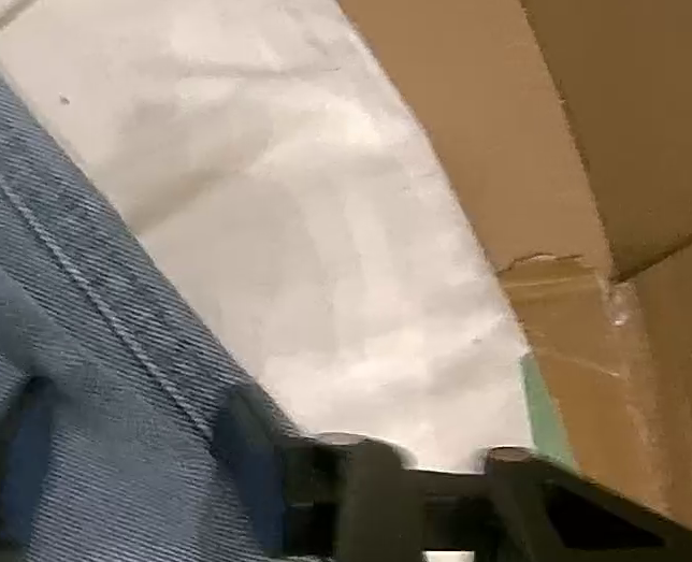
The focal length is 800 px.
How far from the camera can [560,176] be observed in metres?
0.261

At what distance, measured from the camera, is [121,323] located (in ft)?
0.493

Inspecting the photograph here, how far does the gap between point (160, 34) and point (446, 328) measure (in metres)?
0.104

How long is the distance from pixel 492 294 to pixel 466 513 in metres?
0.124

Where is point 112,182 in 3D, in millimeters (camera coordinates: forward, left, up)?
(176, 53, 23)

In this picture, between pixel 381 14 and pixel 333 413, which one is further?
pixel 381 14

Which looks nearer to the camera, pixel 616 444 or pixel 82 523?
pixel 82 523

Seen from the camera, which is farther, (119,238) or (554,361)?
(554,361)

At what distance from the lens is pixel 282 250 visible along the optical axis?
18.7 centimetres

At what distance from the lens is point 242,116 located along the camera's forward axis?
0.638 ft

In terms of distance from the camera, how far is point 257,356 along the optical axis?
174 millimetres

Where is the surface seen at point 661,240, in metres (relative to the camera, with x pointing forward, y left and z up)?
(0.235, -0.098, 0.011)

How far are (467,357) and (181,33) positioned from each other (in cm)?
11.0

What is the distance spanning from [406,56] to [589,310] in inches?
3.98

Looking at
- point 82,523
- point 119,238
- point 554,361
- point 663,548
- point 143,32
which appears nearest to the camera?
point 663,548

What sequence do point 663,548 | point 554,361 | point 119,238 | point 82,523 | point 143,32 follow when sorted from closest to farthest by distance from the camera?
point 663,548 → point 82,523 → point 119,238 → point 143,32 → point 554,361

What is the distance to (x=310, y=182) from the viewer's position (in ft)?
0.647

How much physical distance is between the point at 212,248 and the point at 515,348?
8.4cm

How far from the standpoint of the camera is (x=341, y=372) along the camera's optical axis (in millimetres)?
182

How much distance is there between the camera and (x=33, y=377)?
0.130m

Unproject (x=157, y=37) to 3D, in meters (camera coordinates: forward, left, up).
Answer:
(0.195, 0.047, 0.063)

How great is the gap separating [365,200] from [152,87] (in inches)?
2.38

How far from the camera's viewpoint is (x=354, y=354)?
0.185 meters
